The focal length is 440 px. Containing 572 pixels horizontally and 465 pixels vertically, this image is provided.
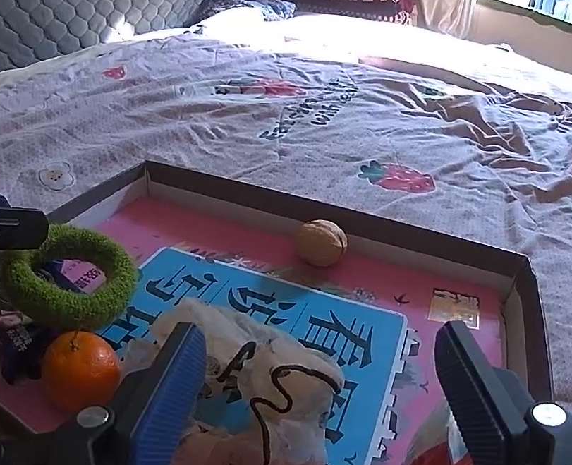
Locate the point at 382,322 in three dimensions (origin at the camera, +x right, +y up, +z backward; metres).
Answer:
(0.056, -0.053, -0.244)

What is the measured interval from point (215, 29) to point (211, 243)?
73.3 centimetres

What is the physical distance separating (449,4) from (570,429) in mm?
2660

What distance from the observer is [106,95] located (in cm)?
52.8

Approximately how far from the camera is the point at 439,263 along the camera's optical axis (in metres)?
0.282

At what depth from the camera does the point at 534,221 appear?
1.193ft

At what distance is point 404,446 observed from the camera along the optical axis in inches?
6.77

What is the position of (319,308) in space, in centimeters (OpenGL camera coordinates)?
(1.9, -4.4, -25.2)

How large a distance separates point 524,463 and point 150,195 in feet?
1.097

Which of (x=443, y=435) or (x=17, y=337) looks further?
(x=17, y=337)

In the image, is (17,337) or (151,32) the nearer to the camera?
(17,337)

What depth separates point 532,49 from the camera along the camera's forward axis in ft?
7.354

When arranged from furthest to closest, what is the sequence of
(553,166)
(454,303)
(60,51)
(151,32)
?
(151,32)
(60,51)
(553,166)
(454,303)

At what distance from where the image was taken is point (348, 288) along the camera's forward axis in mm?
269

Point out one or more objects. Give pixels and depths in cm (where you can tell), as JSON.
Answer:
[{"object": "walnut", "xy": [320, 243], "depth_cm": 27.6}, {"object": "fuzzy green ring", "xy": [68, 279]}, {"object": "dark cord", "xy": [265, 442]}, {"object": "shallow pink-lined box tray", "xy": [528, 300], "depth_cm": 23.0}, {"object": "dark snack packet", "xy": [3, 333], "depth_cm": 17.8}]

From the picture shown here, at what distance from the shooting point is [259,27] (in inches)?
37.32

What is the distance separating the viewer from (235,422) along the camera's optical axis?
15.1 centimetres

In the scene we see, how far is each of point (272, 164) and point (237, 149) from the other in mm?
46
